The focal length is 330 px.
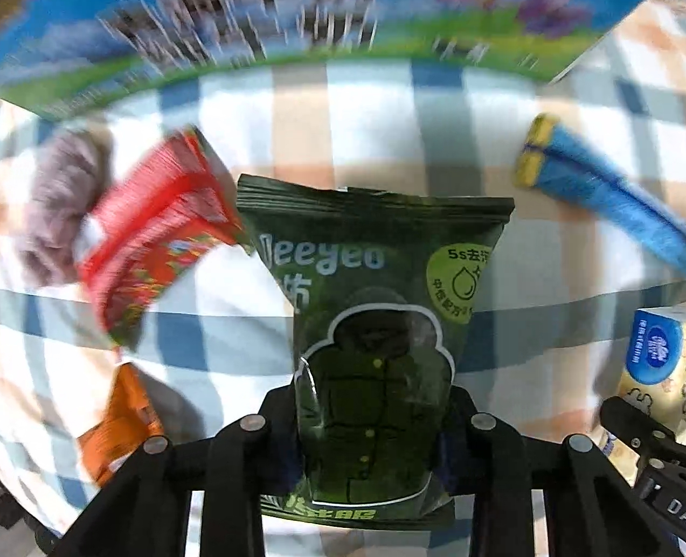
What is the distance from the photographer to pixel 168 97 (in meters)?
0.140

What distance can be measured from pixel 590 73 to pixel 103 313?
0.970 feet

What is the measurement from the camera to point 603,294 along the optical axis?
0.129m

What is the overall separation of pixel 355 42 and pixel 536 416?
0.644 ft

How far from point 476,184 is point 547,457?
4.37 inches

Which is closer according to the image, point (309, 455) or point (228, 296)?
point (309, 455)

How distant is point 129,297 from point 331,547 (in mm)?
177

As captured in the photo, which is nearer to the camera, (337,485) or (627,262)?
(337,485)

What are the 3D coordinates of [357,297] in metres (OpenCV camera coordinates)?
(0.003, 0.004, 0.072)

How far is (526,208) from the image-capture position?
0.130 meters

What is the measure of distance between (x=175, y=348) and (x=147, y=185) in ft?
0.263

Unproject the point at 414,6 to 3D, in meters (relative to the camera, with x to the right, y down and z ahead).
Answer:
(0.025, -0.101, 0.090)

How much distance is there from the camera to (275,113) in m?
0.136

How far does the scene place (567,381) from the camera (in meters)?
0.133

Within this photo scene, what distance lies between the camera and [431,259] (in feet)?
0.234

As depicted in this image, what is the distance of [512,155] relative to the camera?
129mm

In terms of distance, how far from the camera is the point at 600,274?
12.8 centimetres

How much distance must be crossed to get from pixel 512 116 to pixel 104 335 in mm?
239

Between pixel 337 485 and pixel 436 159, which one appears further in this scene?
pixel 436 159

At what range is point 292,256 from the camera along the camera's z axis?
0.074 meters

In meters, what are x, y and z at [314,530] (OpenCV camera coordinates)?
(-0.018, 0.141, 0.145)
